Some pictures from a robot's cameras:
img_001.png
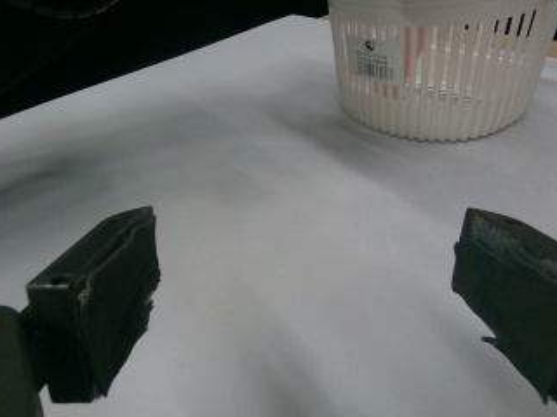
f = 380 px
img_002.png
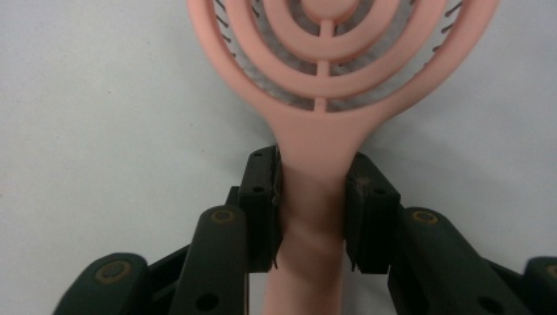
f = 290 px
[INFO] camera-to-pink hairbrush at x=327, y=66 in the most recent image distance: 69 millimeters
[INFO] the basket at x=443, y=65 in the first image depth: 239 millimeters
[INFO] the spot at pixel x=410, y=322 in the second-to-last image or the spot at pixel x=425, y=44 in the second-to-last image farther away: The spot at pixel x=425, y=44 in the second-to-last image
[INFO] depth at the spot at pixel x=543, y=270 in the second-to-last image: 68 millimeters
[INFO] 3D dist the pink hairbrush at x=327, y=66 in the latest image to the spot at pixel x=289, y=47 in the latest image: 10 millimeters
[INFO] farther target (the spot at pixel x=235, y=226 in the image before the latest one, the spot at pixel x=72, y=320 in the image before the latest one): The spot at pixel x=235, y=226 in the image before the latest one
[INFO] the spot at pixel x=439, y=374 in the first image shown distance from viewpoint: 154 millimeters
